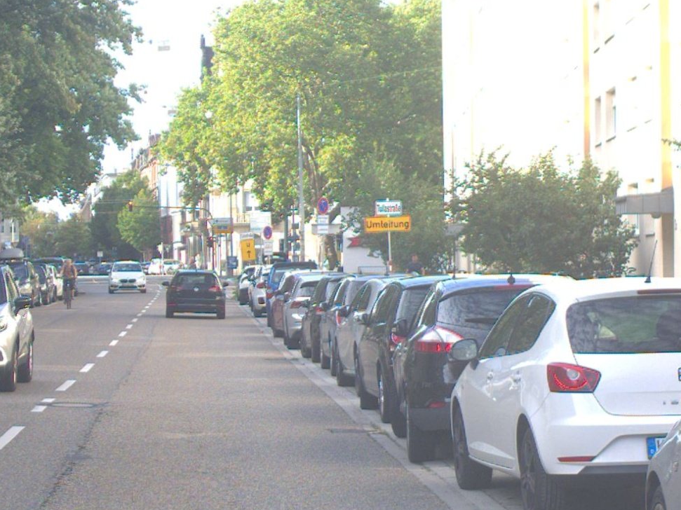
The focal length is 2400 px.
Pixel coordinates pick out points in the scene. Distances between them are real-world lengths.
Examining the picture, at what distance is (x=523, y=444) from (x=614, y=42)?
57.3 meters

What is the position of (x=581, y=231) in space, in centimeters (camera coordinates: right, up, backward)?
(586, 57, -5873)

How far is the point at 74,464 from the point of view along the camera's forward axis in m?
18.5

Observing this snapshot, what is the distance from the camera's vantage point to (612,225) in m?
58.2

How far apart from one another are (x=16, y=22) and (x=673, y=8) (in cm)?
2136

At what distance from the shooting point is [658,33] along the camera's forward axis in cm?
6106

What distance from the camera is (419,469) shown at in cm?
1854

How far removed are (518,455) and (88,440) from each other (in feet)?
21.5

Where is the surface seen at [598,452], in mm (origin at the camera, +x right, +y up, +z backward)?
(1470, -1122, -13734)

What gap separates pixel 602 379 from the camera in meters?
13.8

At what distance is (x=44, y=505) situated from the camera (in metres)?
15.3

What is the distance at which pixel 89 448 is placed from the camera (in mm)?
20067

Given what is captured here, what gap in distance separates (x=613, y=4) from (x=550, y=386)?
2295 inches

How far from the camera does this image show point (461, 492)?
16.6m

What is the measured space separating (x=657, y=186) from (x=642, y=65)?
12.5 feet

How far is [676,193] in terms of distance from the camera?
54.3 metres

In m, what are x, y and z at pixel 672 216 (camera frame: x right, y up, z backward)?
(8.16, 0.94, -59.48)
